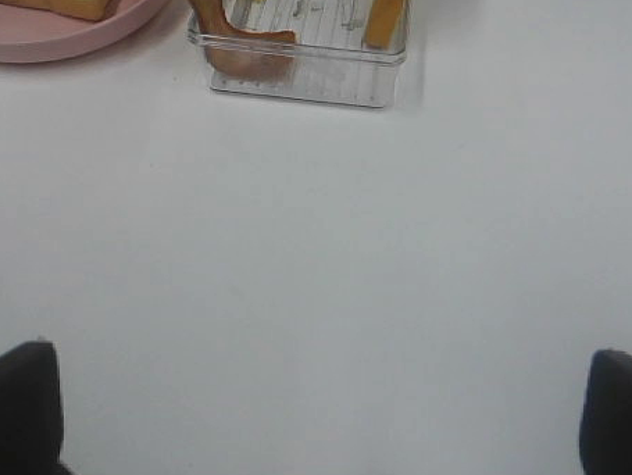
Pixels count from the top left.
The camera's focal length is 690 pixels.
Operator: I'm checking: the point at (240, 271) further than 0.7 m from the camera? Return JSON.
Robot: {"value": false}
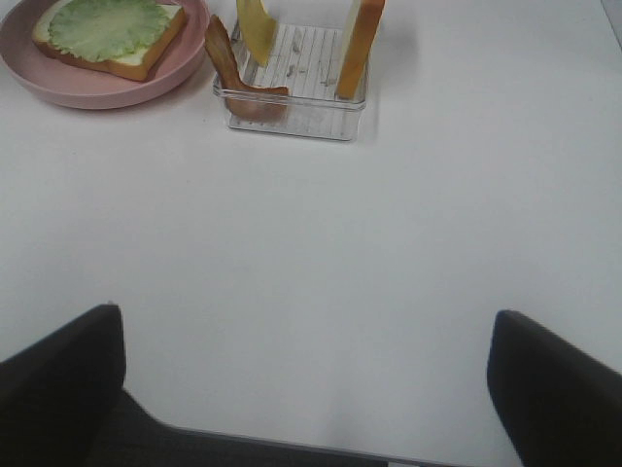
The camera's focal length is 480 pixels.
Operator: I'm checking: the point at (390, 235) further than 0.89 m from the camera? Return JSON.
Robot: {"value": false}
